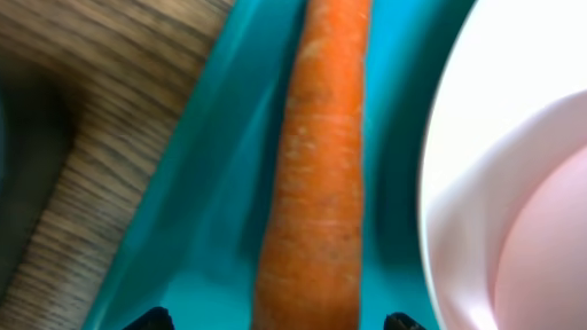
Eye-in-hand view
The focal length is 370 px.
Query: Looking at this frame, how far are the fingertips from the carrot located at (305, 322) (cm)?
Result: Close to 1.4 cm.
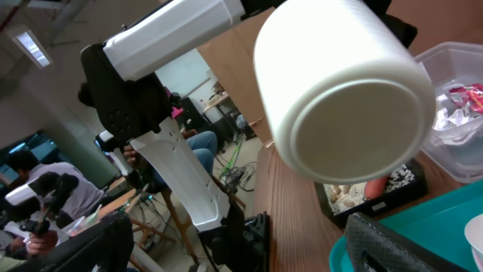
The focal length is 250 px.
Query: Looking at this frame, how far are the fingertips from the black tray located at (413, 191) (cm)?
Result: Close to 43.6 cm.
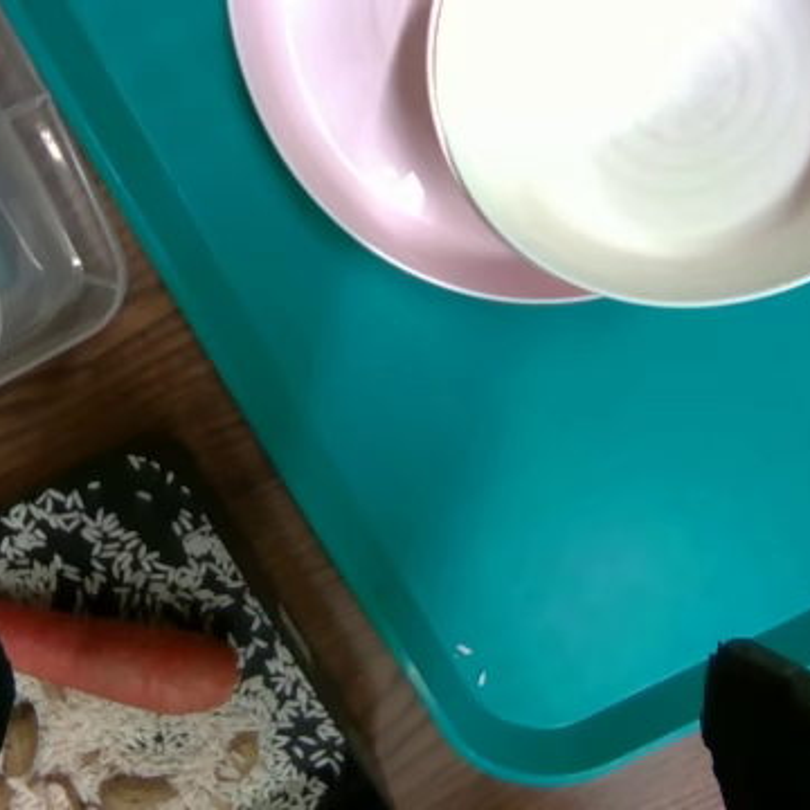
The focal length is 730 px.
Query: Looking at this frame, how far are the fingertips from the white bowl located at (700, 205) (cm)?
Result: Close to 17.3 cm.
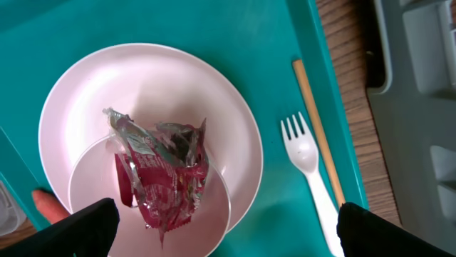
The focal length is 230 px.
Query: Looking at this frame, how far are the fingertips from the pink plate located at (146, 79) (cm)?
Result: Close to 13.4 cm.
